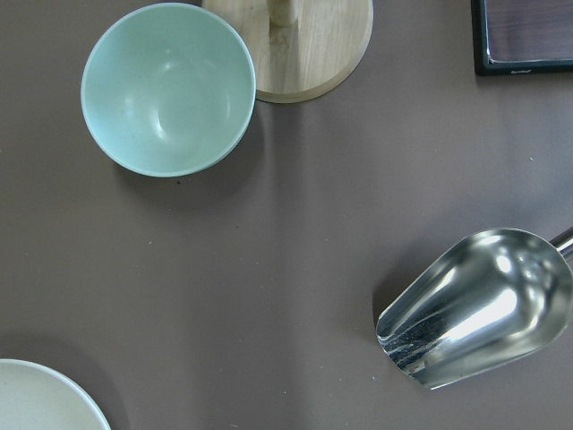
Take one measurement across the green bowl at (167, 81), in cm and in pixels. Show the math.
Actual span ~ 13.4 cm
Edges: (81, 89), (255, 89)
Span in pixels = 255 - 81 = 174 px
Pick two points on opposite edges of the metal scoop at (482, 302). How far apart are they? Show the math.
Actual span ~ 9.9 cm
Edges: (459, 242), (506, 363)
Span in pixels = sqrt((506 - 459)**2 + (363 - 242)**2) = 130 px
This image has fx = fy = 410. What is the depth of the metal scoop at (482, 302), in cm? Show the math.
Depth = focal length * actual span / span in pixels = 410 * 9.9 / 130 = 31.2 cm
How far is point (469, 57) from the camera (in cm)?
35.4
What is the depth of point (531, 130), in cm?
34.7
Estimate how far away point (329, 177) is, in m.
0.356
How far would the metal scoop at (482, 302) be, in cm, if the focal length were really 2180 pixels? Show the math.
Depth = focal length * actual span / span in pixels = 2180 * 9.9 / 130 = 166.0 cm
